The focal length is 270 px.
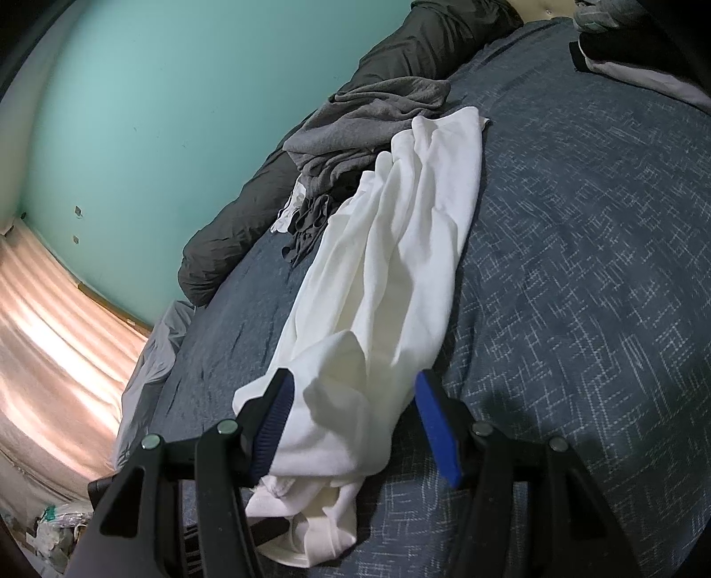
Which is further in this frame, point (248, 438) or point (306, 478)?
point (306, 478)

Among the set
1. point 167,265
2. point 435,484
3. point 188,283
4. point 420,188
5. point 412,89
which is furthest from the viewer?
point 167,265

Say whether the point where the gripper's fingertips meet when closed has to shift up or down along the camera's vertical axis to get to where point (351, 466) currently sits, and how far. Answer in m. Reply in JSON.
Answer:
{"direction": "down", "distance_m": 0.043}

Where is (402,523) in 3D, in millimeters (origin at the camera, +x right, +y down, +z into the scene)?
(25, 114, 108)

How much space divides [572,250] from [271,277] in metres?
0.494

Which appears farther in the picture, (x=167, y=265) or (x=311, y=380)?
(x=167, y=265)

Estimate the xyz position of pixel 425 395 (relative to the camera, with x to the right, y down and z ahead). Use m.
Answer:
(0.026, 0.034, 0.095)

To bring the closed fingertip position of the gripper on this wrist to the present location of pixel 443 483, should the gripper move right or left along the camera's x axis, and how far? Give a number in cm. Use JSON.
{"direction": "right", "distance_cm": 4.3}

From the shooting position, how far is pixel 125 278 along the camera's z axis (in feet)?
4.080

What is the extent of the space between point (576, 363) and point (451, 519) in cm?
9.2

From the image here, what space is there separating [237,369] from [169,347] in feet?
2.994

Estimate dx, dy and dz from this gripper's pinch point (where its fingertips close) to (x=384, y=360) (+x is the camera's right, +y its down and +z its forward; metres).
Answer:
(0.018, -0.001, 0.041)

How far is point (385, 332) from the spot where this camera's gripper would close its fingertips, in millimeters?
59

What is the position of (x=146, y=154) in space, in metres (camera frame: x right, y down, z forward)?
(-0.927, -0.665, 0.811)

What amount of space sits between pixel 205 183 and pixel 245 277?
605 mm

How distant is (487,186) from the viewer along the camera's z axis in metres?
0.205

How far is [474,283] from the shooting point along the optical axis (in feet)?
0.556

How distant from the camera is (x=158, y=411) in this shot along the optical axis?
0.748m

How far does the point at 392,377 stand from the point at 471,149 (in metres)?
0.232

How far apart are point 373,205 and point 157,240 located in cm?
135.5

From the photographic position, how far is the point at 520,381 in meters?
0.115

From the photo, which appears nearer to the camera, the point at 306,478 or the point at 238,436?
the point at 238,436

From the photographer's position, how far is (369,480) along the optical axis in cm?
14.4

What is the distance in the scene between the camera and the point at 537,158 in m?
0.171

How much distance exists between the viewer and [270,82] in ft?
2.283

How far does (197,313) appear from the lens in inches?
43.08

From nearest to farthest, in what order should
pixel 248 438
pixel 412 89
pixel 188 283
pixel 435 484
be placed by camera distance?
pixel 248 438 < pixel 435 484 < pixel 412 89 < pixel 188 283
